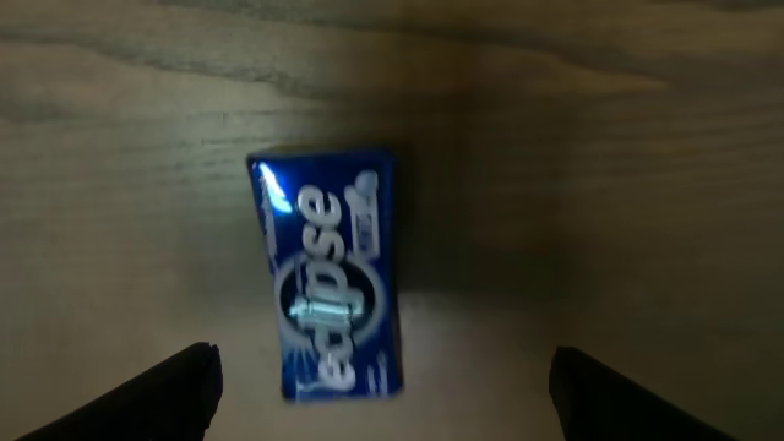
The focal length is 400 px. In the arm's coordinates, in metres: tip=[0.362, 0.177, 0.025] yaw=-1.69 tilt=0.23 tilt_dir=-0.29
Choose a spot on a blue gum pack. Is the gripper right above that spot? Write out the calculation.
Blue gum pack: pixel (328, 276)
Spot straight below the gripper: (389, 317)
Gap right in the image ~ -0.017 m
Gap up in the image ~ 0.013 m
Image right, in the arm's axes = (cos(yaw), sin(yaw)) = (cos(-1.69), sin(-1.69)) = (-0.119, -0.993)
Image up, in the arm's axes = (-sin(yaw), cos(yaw)) = (0.993, -0.119)
Move = gap right * image right + gap up * image up = -0.017 * (-0.119, -0.993) + 0.013 * (0.993, -0.119) = (0.015, 0.015) m
Target = tip + move = (0.362, 0.177) + (0.015, 0.015) = (0.377, 0.192) m
Length of the move = sqrt(0.015**2 + 0.015**2) = 0.021 m
Lined up (within 0.02 m)? 0.021 >= 0.02, so no
